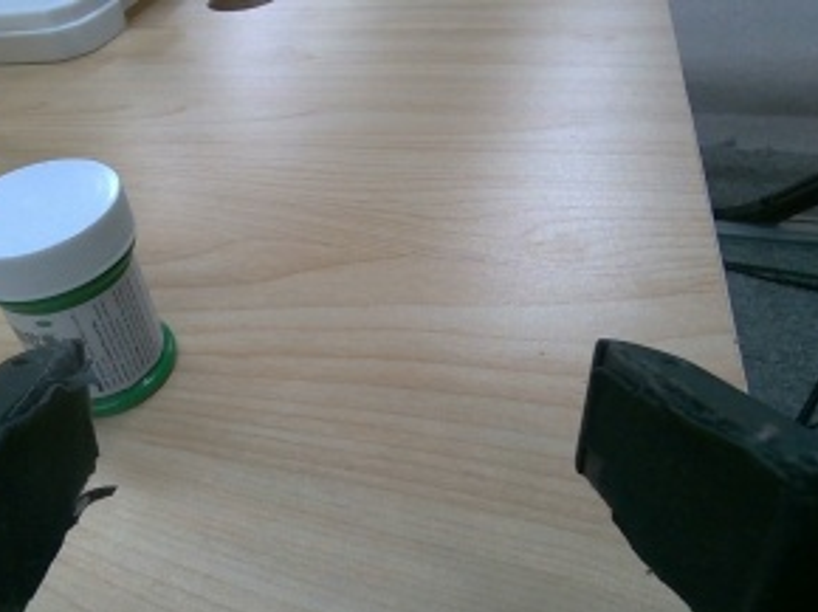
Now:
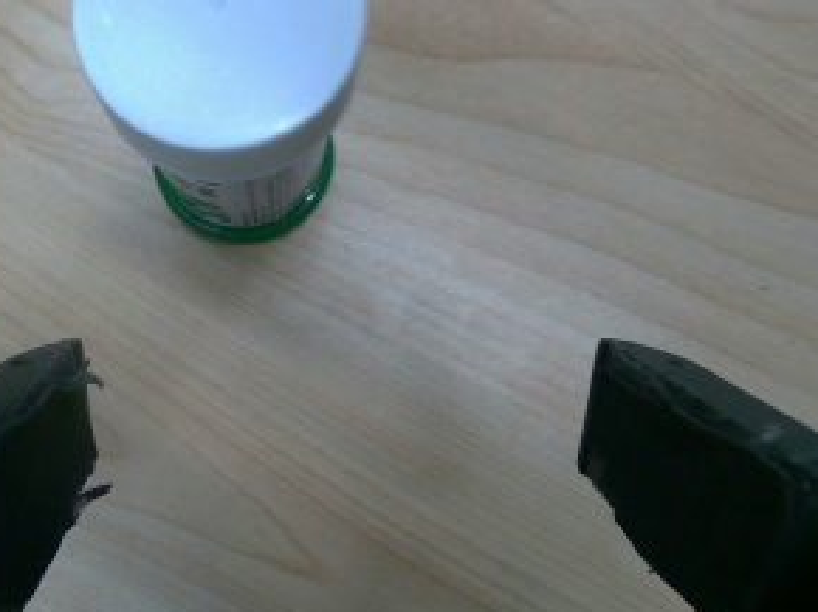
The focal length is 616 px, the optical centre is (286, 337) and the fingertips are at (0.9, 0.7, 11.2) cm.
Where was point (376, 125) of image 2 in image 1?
[207, 325]
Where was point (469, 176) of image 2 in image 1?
[282, 338]
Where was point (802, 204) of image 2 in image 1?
[544, 299]
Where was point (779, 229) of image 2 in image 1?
[536, 316]
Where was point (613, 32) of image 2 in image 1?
[367, 246]
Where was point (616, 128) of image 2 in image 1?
[386, 290]
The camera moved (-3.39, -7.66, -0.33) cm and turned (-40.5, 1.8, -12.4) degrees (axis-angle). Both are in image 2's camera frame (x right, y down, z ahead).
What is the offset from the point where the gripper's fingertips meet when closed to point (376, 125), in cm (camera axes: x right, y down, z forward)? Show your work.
Match in image 1: (207, 325)
Lens distortion: small
With the camera's turn undone = (207, 325) rotated by (40.5, -1.8, 12.4) degrees = (222, -237)
Disparity in y = -237 − 125 = -362 px
Pixels from centre = -237 − 337 = -574 px
Depth = (focal length × move down − pixels from centre × move ahead) ÷ disparity = (616 × (-7.66) − (-574) × (-0.33)) ÷ (-362) = (-4718.56 − 189.42) ÷ (-362) = -4907.98 ÷ (-362) = 13.6 cm
Right of the camera = (x − centre x) × depth ÷ focal length = (376 − 286) × 13.6 ÷ 616 = 2.0 cm
Down from the camera = (y − centre y) × depth ÷ focal length = (125 − 337) × 13.6 ÷ 616 = -4.7 cm
From the fingertips = (right, down, depth) − fingertips = (2.0, -4.7, 13.6) − (0.9, 0.7, 11.2) = (1.1, -5.4, 2.4) cm
Between the fingers? no
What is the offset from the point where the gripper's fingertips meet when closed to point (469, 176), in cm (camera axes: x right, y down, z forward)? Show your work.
Match in image 1: (282, 338)
Lens distortion: small
With the camera's turn undone = (282, 338) rotated by (40.5, -1.8, 12.4) degrees = (317, -187)
Disparity in y = -187 − 176 = -363 px
Pixels from centre = -187 − 337 = -524 px
Depth = (focal length × move down − pixels from centre × move ahead) ÷ disparity = (616 × (-7.66) − (-524) × (-0.33)) ÷ (-363) = (-4718.56 − 172.92) ÷ (-363) = -4891.48 ÷ (-363) = 13.5 cm
Right of the camera = (x − centre x) × depth ÷ focal length = (469 − 286) × 13.5 ÷ 616 = 4.0 cm
Down from the camera = (y − centre y) × depth ÷ focal length = (176 − 337) × 13.5 ÷ 616 = -3.5 cm
From the fingertips = (right, down, depth) − fingertips = (4.0, -3.5, 13.5) − (0.9, 0.7, 11.2) = (3.1, -4.2, 2.3) cm
Between the fingers? no
